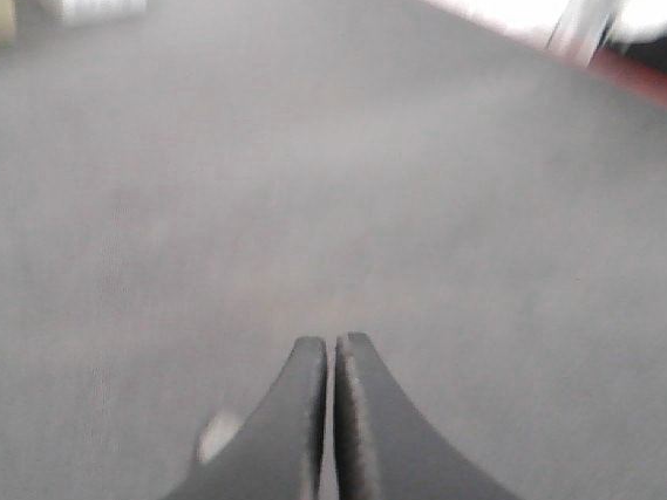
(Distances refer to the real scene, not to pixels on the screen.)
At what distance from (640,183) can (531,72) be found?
1.042ft

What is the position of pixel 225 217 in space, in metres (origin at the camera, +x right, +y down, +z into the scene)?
(-0.101, -0.031, 0.541)

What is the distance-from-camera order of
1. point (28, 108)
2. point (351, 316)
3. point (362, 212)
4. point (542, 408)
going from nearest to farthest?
point (542, 408) → point (351, 316) → point (362, 212) → point (28, 108)

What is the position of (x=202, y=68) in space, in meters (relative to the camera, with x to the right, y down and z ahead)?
(-0.187, -0.259, 0.819)

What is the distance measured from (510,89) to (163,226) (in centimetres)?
54.7

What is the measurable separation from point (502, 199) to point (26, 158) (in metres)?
0.493

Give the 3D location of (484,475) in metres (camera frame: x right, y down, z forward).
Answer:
(0.018, 0.027, 0.071)

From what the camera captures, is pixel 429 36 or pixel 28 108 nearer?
pixel 28 108

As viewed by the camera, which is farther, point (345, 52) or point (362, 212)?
point (345, 52)

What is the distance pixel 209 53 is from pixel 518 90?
0.459 metres

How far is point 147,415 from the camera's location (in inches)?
14.60

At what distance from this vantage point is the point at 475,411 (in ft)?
1.279

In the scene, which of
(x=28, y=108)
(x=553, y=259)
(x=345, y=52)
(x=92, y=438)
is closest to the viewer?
(x=92, y=438)

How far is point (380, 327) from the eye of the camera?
444 mm

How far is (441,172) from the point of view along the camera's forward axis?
631mm

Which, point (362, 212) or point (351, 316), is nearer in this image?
point (351, 316)

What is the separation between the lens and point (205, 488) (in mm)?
68

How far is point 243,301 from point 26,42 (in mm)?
652

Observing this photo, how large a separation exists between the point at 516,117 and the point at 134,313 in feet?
1.781

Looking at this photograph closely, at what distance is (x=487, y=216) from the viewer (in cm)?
56.9

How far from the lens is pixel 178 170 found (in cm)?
60.2

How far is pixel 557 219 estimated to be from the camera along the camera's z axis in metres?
0.571

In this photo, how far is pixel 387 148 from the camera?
669 millimetres
